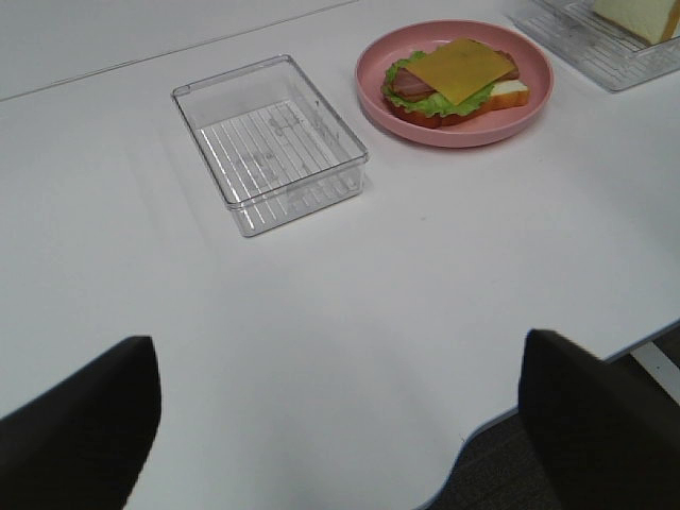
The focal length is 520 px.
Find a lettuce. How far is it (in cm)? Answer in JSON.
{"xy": [436, 105], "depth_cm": 53.3}
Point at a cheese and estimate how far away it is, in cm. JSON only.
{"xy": [461, 66], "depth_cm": 55.8}
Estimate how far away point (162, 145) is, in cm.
55.7
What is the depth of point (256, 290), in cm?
43.1
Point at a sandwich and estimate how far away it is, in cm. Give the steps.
Location: (449, 85)
Edges: (385, 102), (515, 64)
Apparent span = sqrt((515 - 385)^2 + (102 - 64)^2) = 135 px
Physical span ≈ 14.4 cm
Distance from the camera = focal length * physical span / apparent span = 520 * 14.4 / 135 = 55.5 cm
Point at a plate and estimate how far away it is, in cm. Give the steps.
Location: (490, 128)
Edges: (357, 83), (553, 83)
Apparent span = 553 - 357 = 196 px
Physical span ≈ 20.4 cm
Distance from the camera = focal length * physical span / apparent span = 520 * 20.4 / 196 = 54.1 cm
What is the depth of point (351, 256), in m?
0.449
